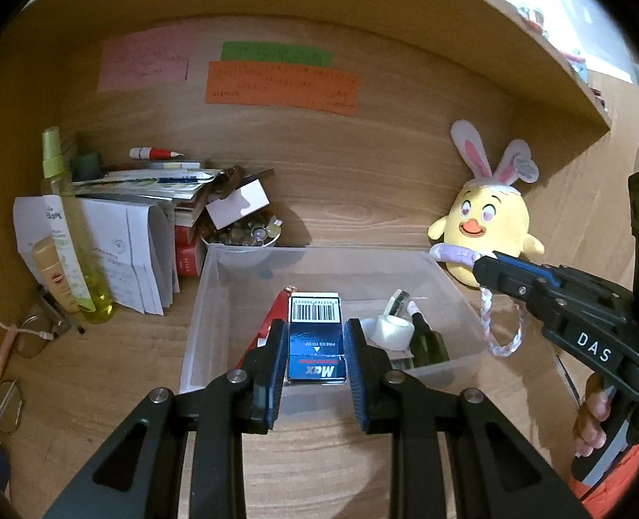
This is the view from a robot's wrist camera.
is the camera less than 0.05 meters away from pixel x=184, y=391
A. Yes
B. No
B. No
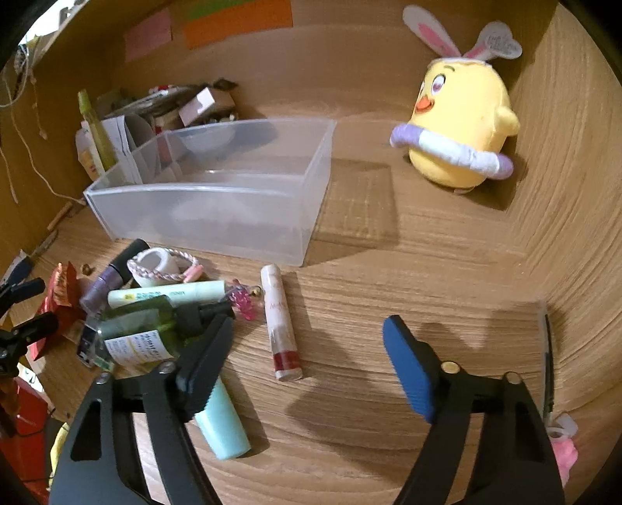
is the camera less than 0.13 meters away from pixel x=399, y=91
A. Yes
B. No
B. No
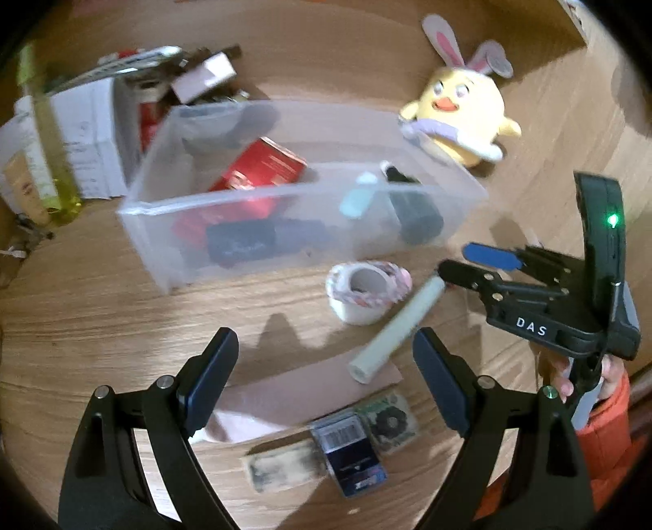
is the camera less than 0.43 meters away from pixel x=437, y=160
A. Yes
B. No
A. Yes
